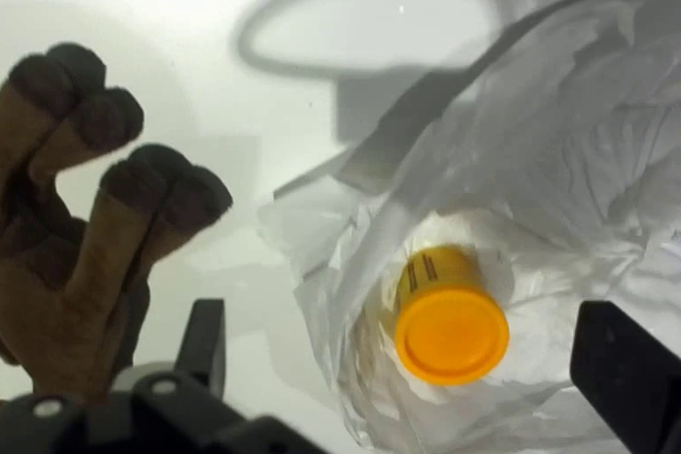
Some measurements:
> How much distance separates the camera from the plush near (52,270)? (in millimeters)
~312 millimeters.
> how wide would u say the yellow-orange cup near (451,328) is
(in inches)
~1.8 inches.
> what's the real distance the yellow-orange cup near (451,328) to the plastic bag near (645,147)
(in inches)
~4.8 inches.
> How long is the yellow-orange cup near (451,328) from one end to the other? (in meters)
~0.068 meters.
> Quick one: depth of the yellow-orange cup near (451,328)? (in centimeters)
~29.8 centimeters.
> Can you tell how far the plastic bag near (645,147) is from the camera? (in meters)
~0.300 meters.
